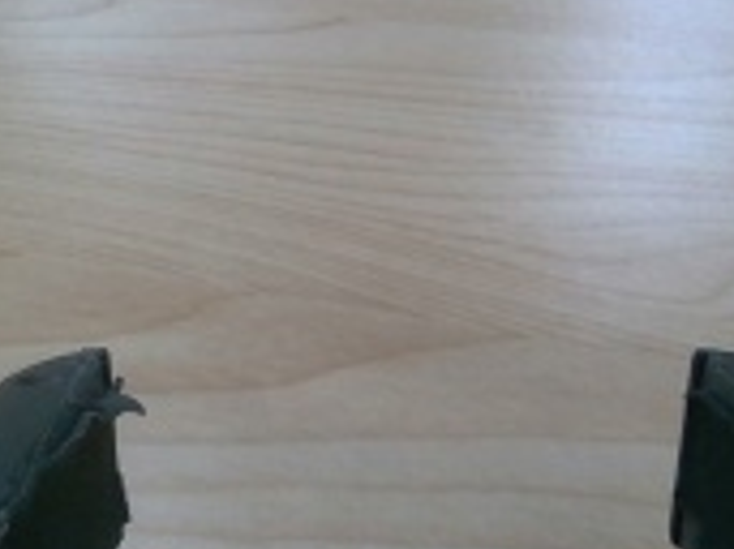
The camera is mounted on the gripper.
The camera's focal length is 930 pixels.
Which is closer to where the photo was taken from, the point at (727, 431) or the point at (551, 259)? The point at (727, 431).
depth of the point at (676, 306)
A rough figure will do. 18cm.
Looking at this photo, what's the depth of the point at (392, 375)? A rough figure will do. 17cm.
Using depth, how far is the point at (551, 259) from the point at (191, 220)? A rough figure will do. 8cm.
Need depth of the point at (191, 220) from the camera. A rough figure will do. 20cm.
